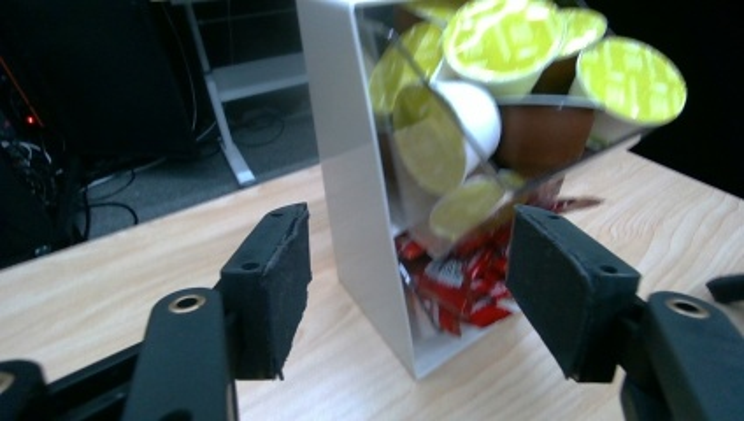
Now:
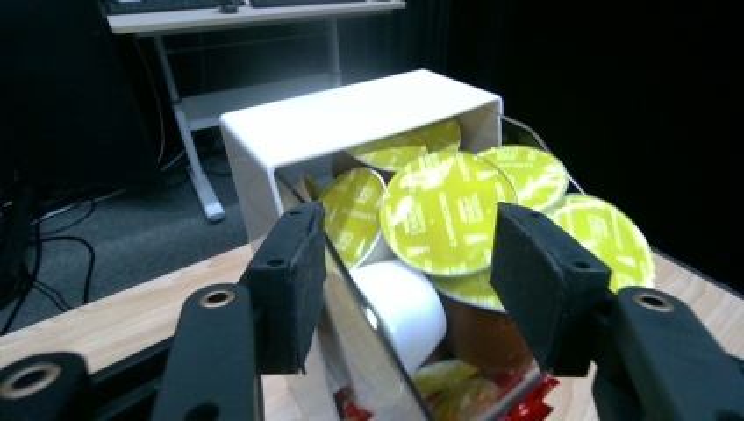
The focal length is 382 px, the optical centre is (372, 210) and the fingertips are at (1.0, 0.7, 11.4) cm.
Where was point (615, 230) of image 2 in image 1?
[649, 65]
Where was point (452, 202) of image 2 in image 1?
[505, 29]
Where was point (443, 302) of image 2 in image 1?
[499, 112]
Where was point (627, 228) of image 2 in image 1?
[661, 63]
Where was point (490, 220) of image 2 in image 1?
[538, 39]
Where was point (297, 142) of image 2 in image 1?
out of view
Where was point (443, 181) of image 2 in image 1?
[496, 17]
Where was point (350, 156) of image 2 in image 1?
[410, 14]
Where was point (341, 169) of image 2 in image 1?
[402, 28]
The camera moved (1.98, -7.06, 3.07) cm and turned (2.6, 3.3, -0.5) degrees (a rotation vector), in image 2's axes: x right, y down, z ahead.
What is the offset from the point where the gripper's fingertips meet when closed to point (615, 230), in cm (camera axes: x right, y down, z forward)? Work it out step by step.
Match in image 1: (649, 65)
Lens distortion: small
Corrected for the turn = (649, 65) rotated by (-2.6, -3.3, 0.5) degrees = (614, 92)
Shift in y = 92 - 230 = -138 px
Pixels from centre = 92 - 210 = -118 px
Depth = (focal length * move down - pixels from centre * move ahead) / shift = (382 * (-7.06) - (-118) * 3.07) / (-138) = (-2696.92 - (-362.26)) / (-138) = -2334.66 / (-138) = 16.9 cm
Right of the camera = (x - centre x) * depth / focal length = (615 - 372) * 16.9 / 382 = 10.8 cm
Down from the camera = (y - centre y) * depth / focal length = (230 - 210) * 16.9 / 382 = 0.9 cm
Offset = (right, down, depth) - fingertips = (10.8, 0.9, 16.9) - (1.0, 0.7, 11.4) = (9.8, 0.2, 5.5) cm
Between the fingers? no
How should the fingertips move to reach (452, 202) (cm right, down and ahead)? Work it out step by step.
Match in image 1: (505, 29)
Lens distortion: small
Corrected for the turn = (505, 29) rotated by (-2.6, -3.3, 0.5) degrees = (480, 54)
Shift in y = 54 - 202 = -148 px
Pixels from centre = 54 - 210 = -156 px
Depth = (focal length * move down - pixels from centre * move ahead) / shift = (382 * (-7.06) - (-156) * 3.07) / (-148) = (-2696.92 - (-478.92)) / (-148) = -2218 / (-148) = 15.0 cm
Right of the camera = (x - centre x) * depth / focal length = (452 - 372) * 15.0 / 382 = 3.1 cm
Down from the camera = (y - centre y) * depth / focal length = (202 - 210) * 15.0 / 382 = -0.3 cm
Offset = (right, down, depth) - fingertips = (3.1, -0.3, 15.0) - (1.0, 0.7, 11.4) = (2.1, -1.0, 3.6) cm
Between the fingers? no
